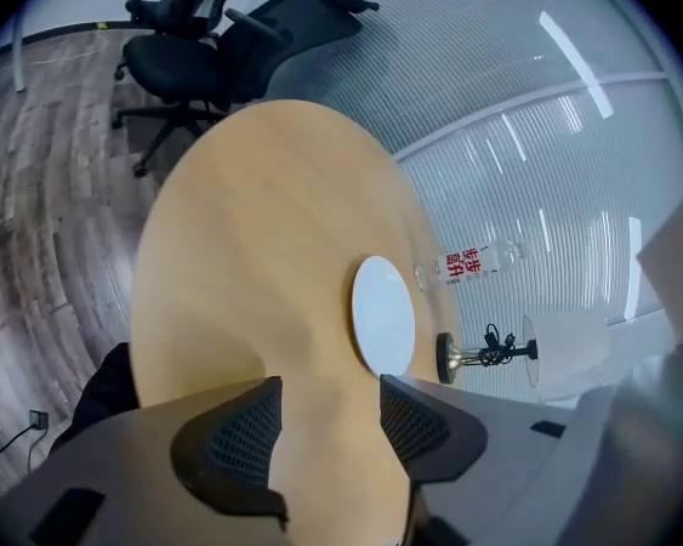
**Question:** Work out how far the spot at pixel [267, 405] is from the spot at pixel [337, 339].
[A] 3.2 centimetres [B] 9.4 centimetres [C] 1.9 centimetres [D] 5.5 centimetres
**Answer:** [B] 9.4 centimetres

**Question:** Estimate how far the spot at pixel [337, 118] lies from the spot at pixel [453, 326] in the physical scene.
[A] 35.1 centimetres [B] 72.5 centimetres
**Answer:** [B] 72.5 centimetres

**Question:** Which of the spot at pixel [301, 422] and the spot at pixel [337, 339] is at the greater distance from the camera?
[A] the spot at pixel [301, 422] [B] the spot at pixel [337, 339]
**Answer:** [B] the spot at pixel [337, 339]

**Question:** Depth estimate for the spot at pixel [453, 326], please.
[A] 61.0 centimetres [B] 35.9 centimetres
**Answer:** [A] 61.0 centimetres

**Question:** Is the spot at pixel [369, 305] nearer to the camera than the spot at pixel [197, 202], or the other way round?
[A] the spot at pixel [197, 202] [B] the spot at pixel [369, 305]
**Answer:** [A] the spot at pixel [197, 202]

